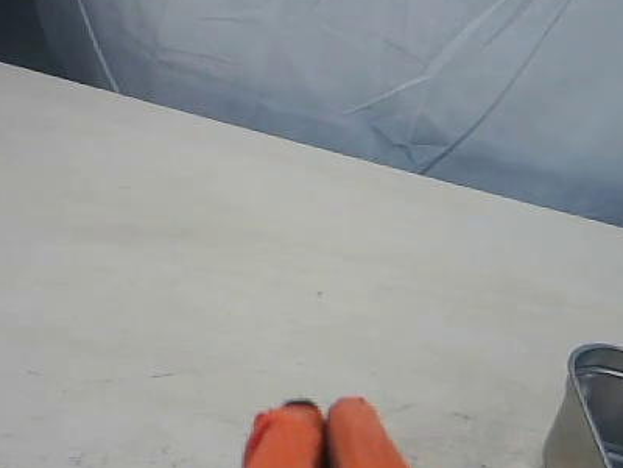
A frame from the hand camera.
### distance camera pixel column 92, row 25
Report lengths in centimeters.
The depth is 75 centimeters.

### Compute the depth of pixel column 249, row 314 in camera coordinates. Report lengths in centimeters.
About 45 centimeters from the camera.

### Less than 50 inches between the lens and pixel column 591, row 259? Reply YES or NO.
YES

